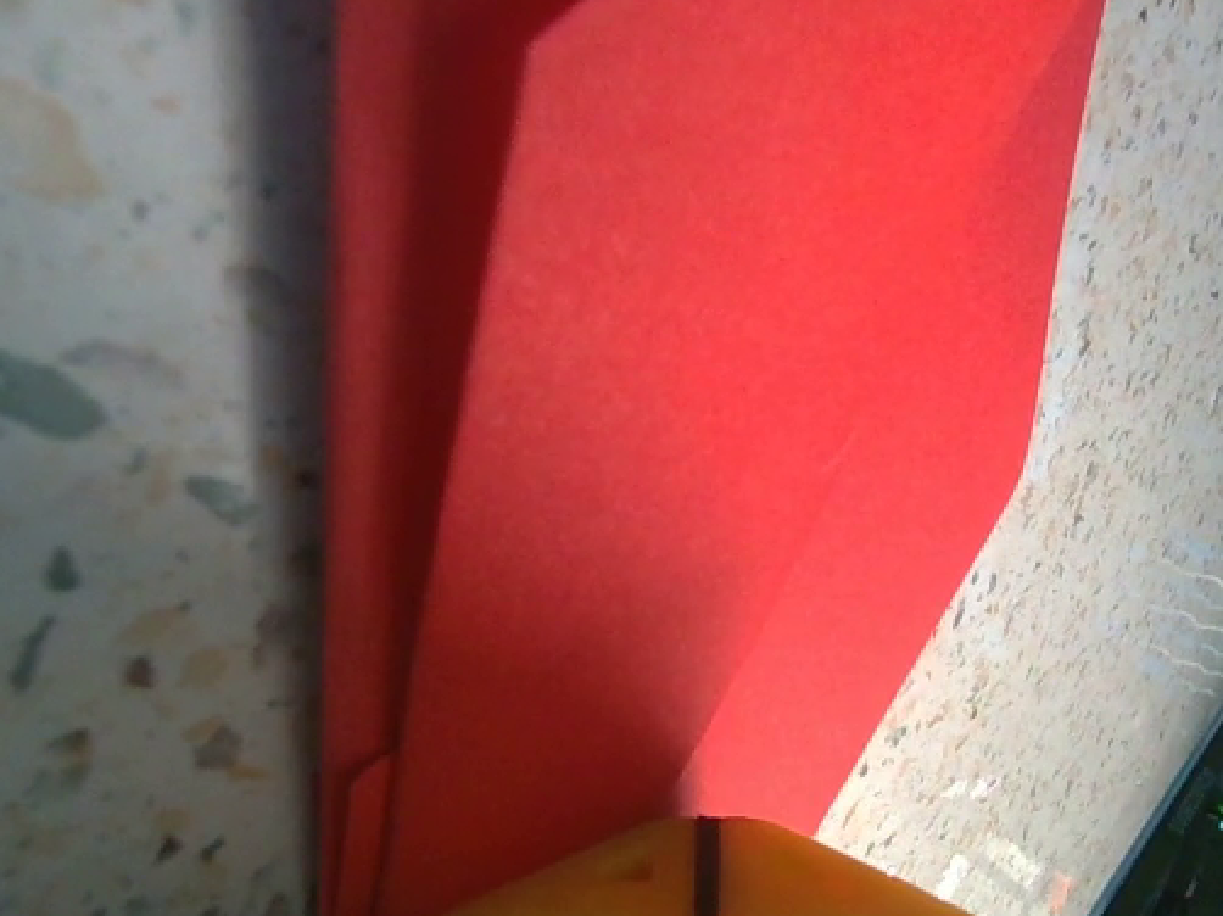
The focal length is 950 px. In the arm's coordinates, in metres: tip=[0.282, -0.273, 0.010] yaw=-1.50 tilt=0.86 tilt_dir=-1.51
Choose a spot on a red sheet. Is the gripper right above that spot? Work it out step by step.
Red sheet: pixel (700, 213)
Where the gripper would land: (675, 850)
Offset right in the picture ≈ 0.002 m
Offset up in the picture ≈ 0.062 m
Picture right, in the arm's axes = (cos(yaw), sin(yaw)) = (cos(-1.50), sin(-1.50)) = (0.071, -0.997)
Picture up, in the arm's axes = (-sin(yaw), cos(yaw)) = (0.997, 0.071)
Move = offset right × picture right + offset up × picture up = 0.002 × (0.071, -0.997) + 0.062 × (0.997, 0.071) = (0.062, 0.002) m
Target = tip + move = (0.282, -0.273) + (0.062, 0.002) = (0.344, -0.271) m
Length of the move = √(0.062² + 0.002²) = 0.062 m
Lined up (within 0.02 m)? 0.062 ≥ 0.02, so no
